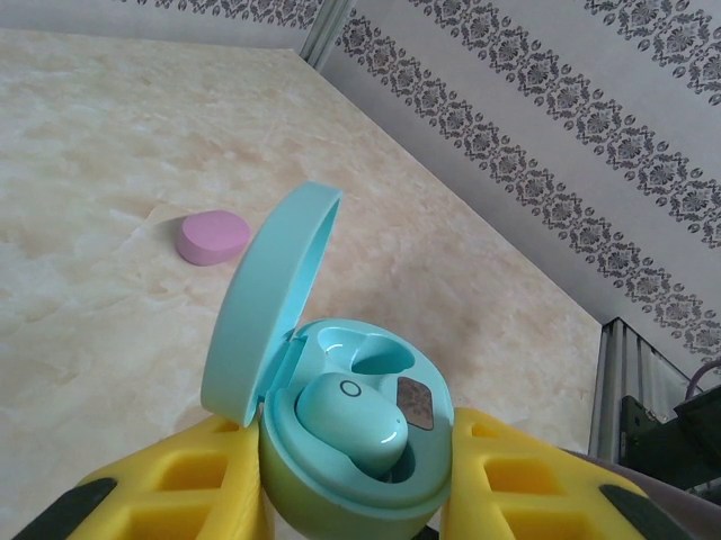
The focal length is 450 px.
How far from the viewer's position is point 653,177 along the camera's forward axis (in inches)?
25.70

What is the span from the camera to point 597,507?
57 millimetres

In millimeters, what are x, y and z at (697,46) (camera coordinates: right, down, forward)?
(456, -300, 580)

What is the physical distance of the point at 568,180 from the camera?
2.338ft

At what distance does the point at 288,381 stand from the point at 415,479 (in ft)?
0.097

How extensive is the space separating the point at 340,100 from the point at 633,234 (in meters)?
0.521

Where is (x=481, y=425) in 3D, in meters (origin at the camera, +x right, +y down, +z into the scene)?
(0.024, 0.028, 0.081)

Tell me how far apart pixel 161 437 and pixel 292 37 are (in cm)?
73.7

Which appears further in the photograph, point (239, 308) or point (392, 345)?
point (392, 345)

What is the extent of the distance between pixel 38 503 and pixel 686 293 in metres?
0.824

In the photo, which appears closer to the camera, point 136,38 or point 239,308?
point 239,308

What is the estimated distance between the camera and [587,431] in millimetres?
481

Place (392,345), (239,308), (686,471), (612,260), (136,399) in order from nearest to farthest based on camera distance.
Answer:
1. (239,308)
2. (392,345)
3. (136,399)
4. (686,471)
5. (612,260)

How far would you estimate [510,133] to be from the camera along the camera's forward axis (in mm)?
732

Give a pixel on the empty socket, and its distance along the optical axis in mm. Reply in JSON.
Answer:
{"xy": [379, 358], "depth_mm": 114}

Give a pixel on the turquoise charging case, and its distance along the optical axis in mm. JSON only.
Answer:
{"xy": [295, 336], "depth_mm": 101}

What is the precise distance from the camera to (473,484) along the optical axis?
6.3 centimetres

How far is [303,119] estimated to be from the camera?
2.065ft

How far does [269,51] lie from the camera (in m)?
0.733
